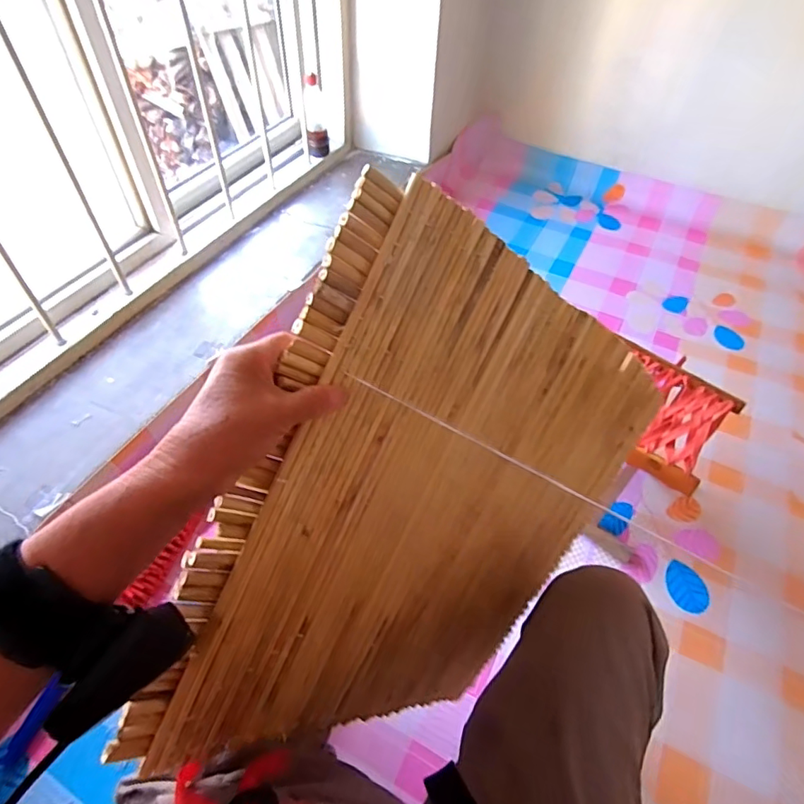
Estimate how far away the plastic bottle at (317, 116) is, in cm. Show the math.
Edges: (309, 73), (320, 158)
Real size ≈ 23.3 cm
Apparent size = √((320 - 309)² + (158 - 73)²) = 86 px
Focal length ≈ 500 px
Distance = focal length × real size / apparent size = 500 × 23.3 / 86 = 135.5 cm
